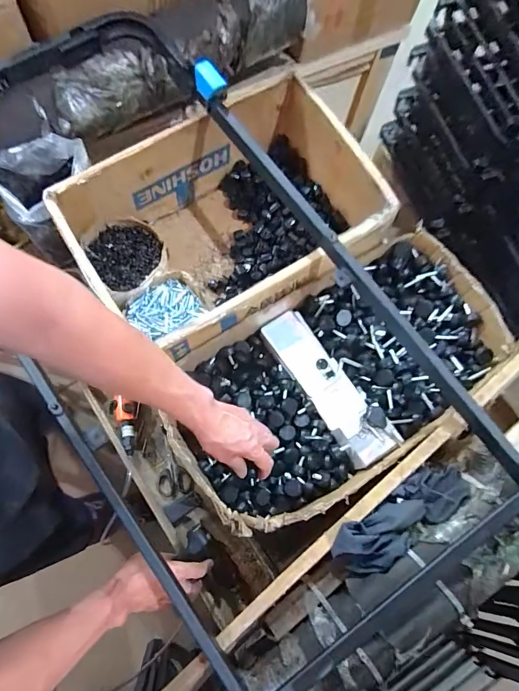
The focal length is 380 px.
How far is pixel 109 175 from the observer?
2.408ft

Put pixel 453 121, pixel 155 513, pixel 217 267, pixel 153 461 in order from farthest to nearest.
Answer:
pixel 453 121 → pixel 217 267 → pixel 153 461 → pixel 155 513

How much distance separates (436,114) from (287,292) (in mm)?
1257

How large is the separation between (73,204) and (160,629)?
1.268 m

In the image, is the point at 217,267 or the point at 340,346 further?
the point at 217,267

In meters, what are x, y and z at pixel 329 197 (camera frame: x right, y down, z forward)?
(0.141, -0.298, 0.897)

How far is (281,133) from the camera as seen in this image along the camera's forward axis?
885 mm

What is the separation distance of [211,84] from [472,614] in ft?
2.904

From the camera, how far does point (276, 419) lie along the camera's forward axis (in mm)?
657

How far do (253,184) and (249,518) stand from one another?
2.253 ft

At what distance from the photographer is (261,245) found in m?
0.839

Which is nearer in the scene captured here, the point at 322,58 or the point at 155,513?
the point at 155,513

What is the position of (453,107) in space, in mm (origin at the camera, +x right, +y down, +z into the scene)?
(643, -768, 1511)

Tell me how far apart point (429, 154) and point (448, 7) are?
39.6 centimetres

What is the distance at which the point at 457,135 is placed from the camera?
1.564 meters

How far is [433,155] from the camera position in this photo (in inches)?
64.17

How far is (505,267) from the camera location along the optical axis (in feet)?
4.185

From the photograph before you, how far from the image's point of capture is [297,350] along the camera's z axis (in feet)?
2.342

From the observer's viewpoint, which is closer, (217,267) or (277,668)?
(277,668)

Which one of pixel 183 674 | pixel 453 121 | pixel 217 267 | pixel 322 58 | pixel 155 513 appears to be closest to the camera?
pixel 183 674

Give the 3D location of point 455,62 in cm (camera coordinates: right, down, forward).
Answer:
(60.2, -85.5, 143.8)

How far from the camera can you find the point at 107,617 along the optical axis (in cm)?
43.4

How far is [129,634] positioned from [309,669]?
3.406ft
